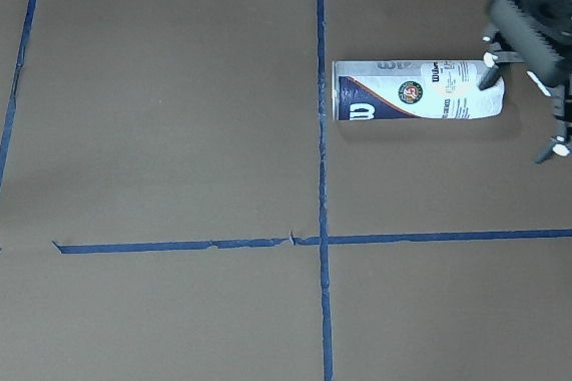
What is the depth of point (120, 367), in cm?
76.5
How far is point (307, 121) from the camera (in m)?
0.894
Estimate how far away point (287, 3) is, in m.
0.973
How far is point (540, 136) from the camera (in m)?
0.909
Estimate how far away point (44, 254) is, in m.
0.811
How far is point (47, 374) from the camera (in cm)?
75.6
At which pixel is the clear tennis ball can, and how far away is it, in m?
(362, 90), 0.843 m
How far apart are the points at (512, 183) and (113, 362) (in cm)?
51.6
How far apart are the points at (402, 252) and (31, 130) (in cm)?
49.3
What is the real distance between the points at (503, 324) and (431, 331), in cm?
8.5
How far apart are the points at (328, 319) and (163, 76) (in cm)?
38.9
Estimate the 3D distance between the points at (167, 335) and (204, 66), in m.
0.352
